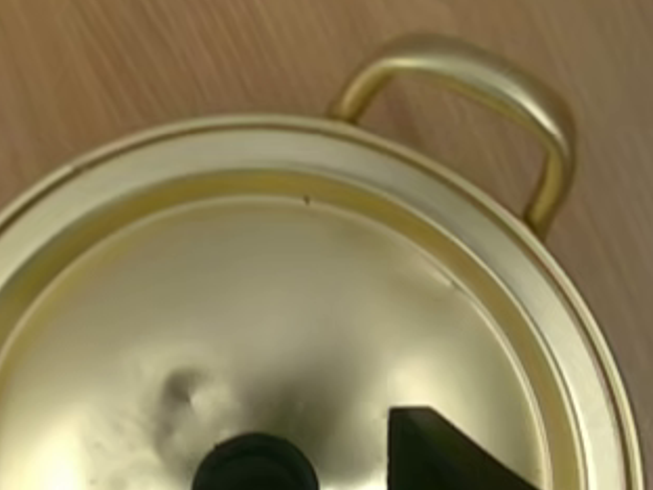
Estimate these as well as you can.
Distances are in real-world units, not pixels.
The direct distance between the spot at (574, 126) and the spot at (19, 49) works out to 17.8 centimeters.
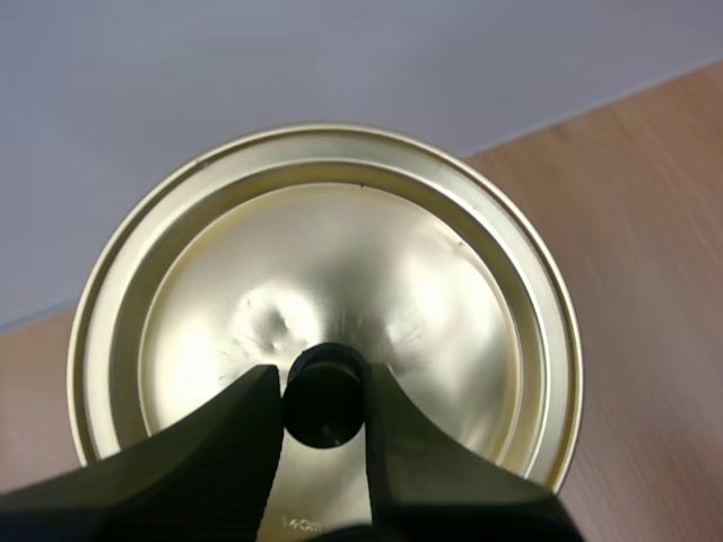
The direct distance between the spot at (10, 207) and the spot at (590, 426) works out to 54.1 centimeters.
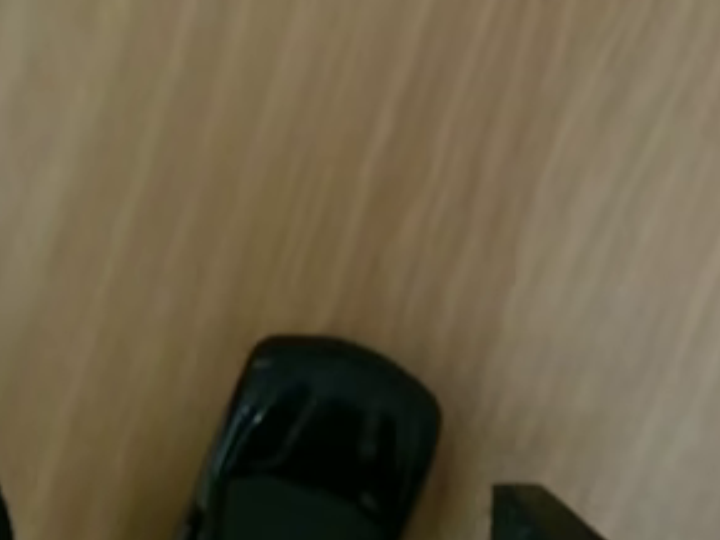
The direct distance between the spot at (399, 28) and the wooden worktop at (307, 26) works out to 1.3 centimeters.
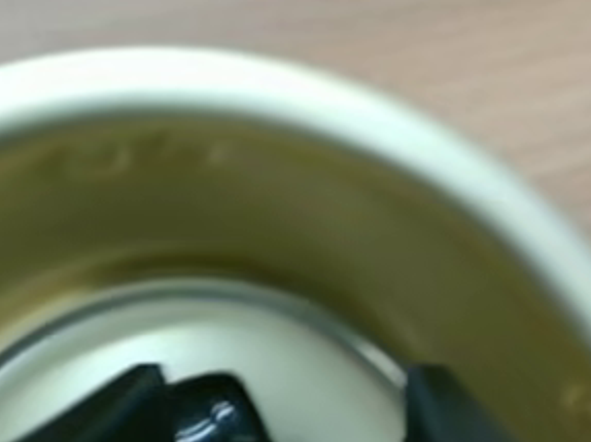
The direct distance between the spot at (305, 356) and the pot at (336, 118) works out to 7.2 centimeters.
